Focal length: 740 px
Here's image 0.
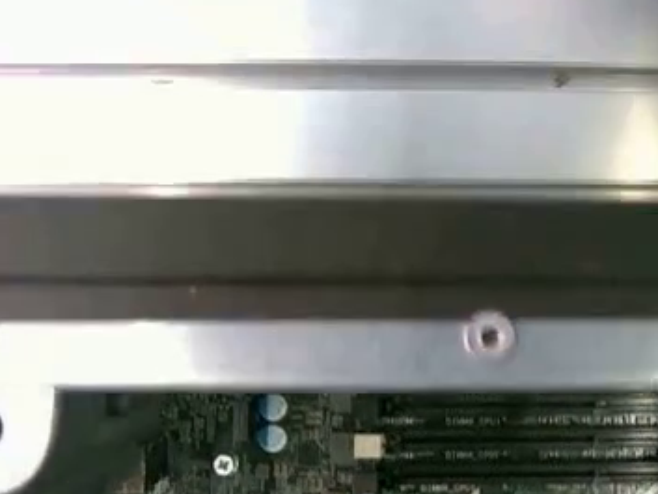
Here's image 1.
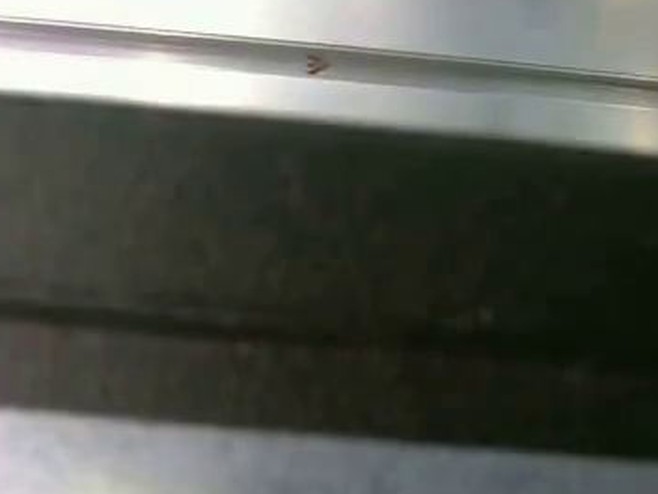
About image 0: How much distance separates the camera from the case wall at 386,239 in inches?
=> Estimated at 2.8 inches.
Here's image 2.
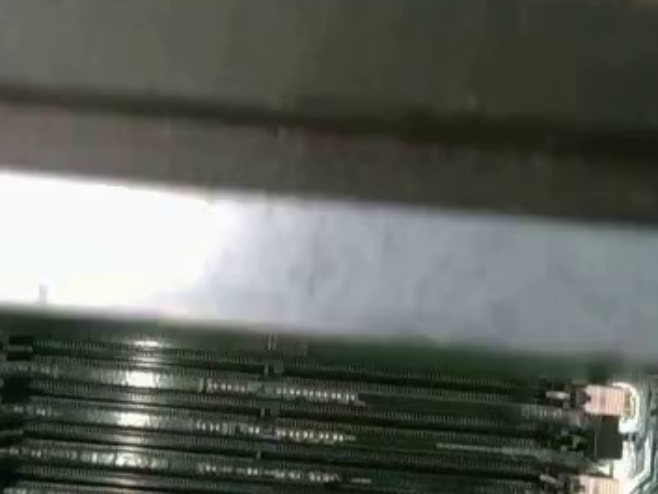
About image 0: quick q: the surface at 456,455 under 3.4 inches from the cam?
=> no
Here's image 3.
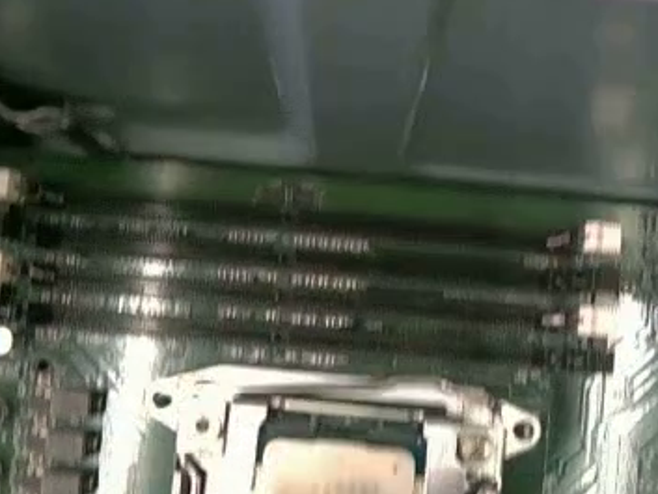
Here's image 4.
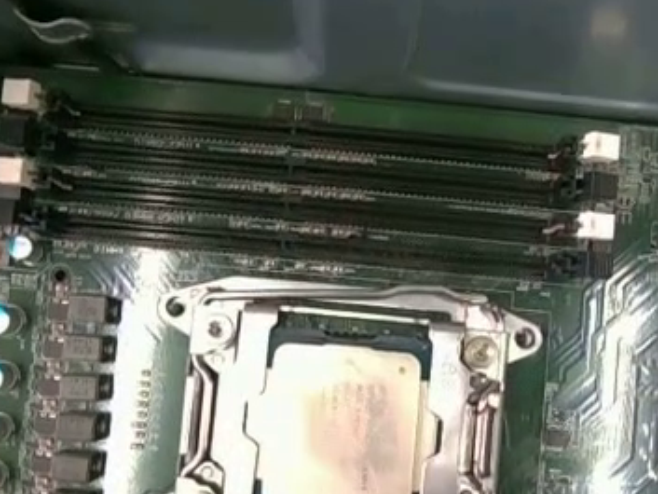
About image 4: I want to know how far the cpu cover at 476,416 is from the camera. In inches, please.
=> It's about 7.4 inches away.
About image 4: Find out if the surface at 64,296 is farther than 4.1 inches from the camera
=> yes
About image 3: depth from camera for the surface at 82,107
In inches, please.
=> The camera is 7.2 inches from the surface at 82,107.
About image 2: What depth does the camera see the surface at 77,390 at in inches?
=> It's 7.1 inches away.
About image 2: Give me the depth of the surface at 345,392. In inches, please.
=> About 7.1 inches from the camera.
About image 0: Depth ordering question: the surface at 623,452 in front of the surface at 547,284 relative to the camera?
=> no
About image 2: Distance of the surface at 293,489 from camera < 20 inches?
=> yes
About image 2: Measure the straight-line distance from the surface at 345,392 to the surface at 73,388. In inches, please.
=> Just about 2.6 inches.
